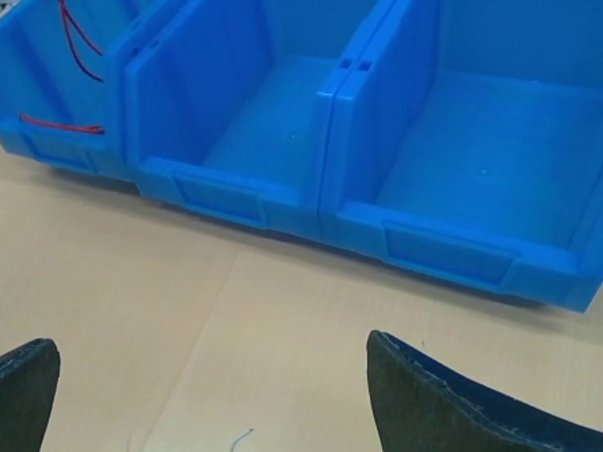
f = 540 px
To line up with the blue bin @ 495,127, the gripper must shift right.
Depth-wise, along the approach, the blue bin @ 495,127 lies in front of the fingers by 10.5 in.
